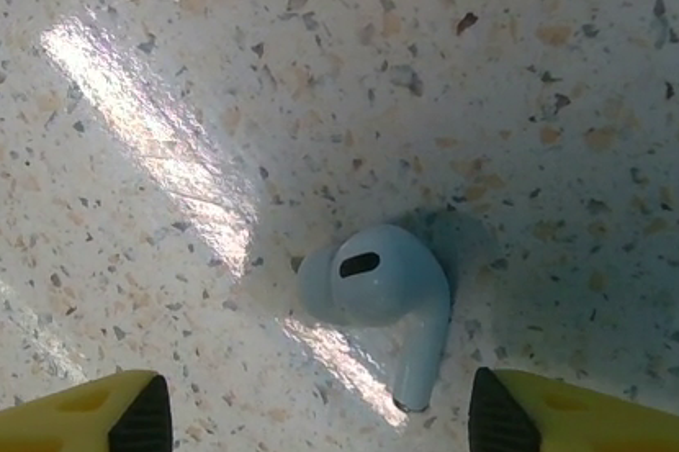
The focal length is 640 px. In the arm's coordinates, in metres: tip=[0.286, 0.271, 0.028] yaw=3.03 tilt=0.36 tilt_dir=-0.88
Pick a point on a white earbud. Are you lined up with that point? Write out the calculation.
White earbud: pixel (382, 279)
Where the gripper would land: (348, 340)
Error right in the image ≈ 0.008 m
Error up in the image ≈ 0.018 m
Image right, in the arm's axes = (cos(yaw), sin(yaw)) = (cos(3.03), sin(3.03)) = (-0.994, 0.111)
Image up, in the arm's axes = (-sin(yaw), cos(yaw)) = (-0.111, -0.994)
Move = error right · image right + error up · image up = 0.008 · (-0.994, 0.111) + 0.018 · (-0.111, -0.994) = (-0.010, -0.017) m
New position = tip + move = (0.286, 0.271) + (-0.010, -0.017) = (0.276, 0.254) m
Length of the move = √((-0.010)² + (-0.017)²) = 0.01972 m
Lined up (within 0.02 m)? 0.01972 < 0.02, so yes
